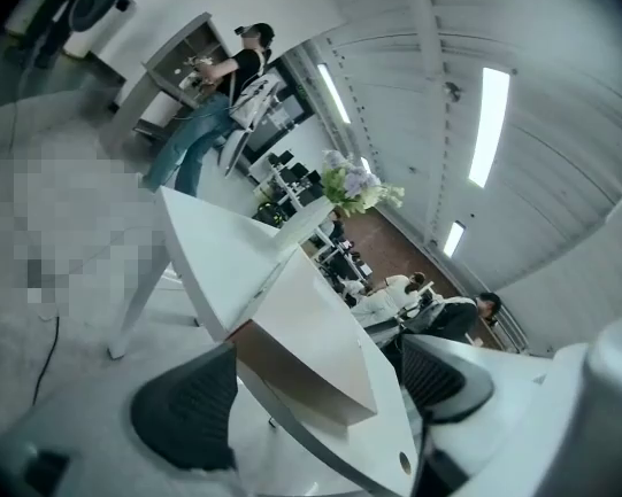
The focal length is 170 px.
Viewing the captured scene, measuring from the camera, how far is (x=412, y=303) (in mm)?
1930

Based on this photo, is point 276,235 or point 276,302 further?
point 276,235

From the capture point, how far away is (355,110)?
3.045 m

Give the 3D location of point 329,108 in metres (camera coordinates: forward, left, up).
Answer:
(3.710, -0.430, 3.532)

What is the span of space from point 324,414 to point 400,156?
3.940 meters

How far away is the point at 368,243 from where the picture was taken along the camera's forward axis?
201.45 inches

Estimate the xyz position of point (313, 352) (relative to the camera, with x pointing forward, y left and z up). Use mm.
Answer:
(183, -2, -123)

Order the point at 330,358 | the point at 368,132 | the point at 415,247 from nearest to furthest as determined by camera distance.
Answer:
the point at 330,358 < the point at 368,132 < the point at 415,247

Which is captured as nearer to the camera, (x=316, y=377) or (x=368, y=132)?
(x=316, y=377)

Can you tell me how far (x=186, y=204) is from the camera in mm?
275

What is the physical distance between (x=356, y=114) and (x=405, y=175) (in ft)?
5.446

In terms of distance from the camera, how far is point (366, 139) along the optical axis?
3.623 metres

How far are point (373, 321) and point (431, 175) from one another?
2470mm

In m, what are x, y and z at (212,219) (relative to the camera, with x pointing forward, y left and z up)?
(0.322, 0.198, 0.059)

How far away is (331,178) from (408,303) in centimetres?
208.5

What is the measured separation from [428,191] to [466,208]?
894 millimetres

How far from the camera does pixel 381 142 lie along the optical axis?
10.684ft

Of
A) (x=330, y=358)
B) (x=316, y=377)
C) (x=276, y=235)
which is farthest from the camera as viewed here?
(x=276, y=235)

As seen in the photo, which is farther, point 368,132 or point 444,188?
point 368,132

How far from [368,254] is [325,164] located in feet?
15.810

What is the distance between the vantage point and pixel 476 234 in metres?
2.343

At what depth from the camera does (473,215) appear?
2.173 metres

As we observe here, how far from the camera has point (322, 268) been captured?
446.0 centimetres
